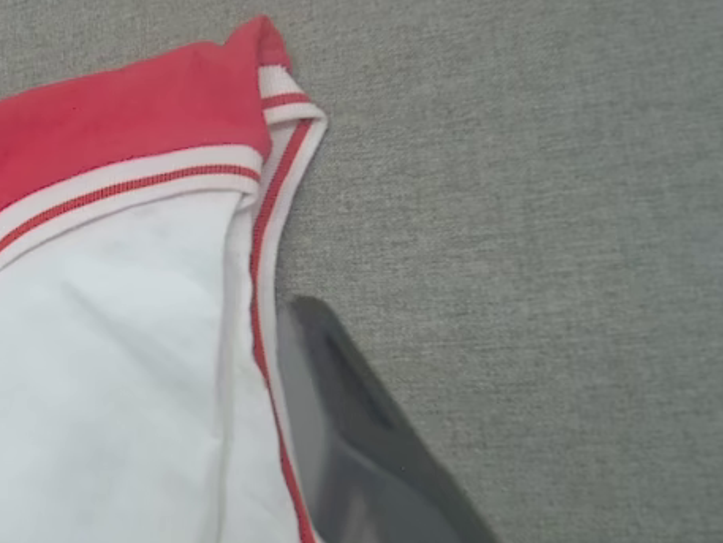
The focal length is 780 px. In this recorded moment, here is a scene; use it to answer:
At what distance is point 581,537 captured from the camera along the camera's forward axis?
0.660 feet

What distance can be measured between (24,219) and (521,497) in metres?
0.141

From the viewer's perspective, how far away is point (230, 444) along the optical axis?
19.2 centimetres

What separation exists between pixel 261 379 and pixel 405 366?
0.123 ft

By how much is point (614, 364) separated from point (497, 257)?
3.5 cm

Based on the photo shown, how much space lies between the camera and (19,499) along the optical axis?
0.191 m

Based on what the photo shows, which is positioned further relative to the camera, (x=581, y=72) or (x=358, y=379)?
(x=581, y=72)

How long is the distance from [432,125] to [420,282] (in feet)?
0.135

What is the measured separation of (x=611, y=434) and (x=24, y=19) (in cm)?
20.3

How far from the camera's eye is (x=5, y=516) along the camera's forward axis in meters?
0.190

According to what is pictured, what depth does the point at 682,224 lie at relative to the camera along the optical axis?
20.9 centimetres

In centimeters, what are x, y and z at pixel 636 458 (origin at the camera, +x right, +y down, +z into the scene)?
(5.9, 4.2, 20.2)

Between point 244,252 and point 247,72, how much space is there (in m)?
0.049

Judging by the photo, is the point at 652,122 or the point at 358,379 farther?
the point at 652,122

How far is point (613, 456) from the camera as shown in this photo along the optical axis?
202 millimetres

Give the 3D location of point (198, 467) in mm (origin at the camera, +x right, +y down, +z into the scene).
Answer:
(-39, 48, 190)

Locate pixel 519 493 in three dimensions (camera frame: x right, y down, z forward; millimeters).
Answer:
(35, 52, 202)

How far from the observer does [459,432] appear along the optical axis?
0.671ft

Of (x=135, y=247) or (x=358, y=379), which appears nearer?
(x=358, y=379)

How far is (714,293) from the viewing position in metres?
0.206

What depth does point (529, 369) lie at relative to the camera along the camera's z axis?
0.205 metres
